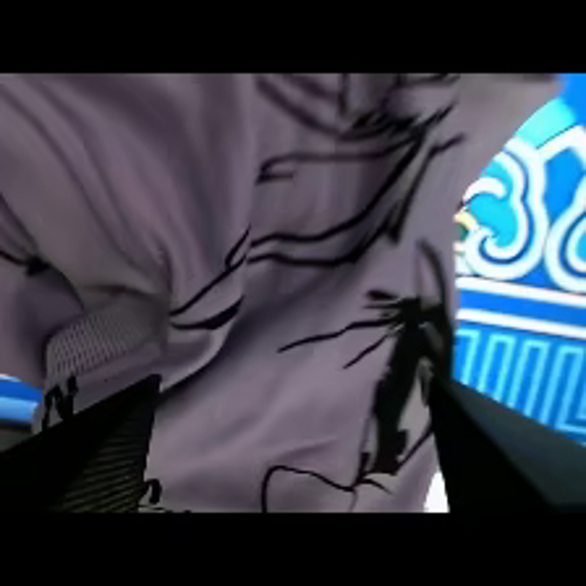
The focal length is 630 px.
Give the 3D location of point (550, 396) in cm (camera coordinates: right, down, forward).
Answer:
(12.3, 4.1, 27.8)

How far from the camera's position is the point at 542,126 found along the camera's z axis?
9.79 inches

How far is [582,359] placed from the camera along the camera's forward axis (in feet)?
0.897

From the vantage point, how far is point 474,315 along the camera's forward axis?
0.882ft

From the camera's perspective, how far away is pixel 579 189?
25.6 cm

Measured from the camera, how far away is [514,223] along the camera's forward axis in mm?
259

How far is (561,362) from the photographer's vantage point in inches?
10.79

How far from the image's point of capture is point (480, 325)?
0.270m

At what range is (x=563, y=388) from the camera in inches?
10.90

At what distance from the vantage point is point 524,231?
260mm

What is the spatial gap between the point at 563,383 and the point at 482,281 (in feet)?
0.199

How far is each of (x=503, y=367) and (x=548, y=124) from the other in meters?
0.103

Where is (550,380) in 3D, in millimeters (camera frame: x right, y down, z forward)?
(122, 34, 276)

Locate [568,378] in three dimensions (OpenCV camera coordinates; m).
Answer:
(0.130, 0.033, 0.275)

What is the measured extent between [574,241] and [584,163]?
0.032 metres
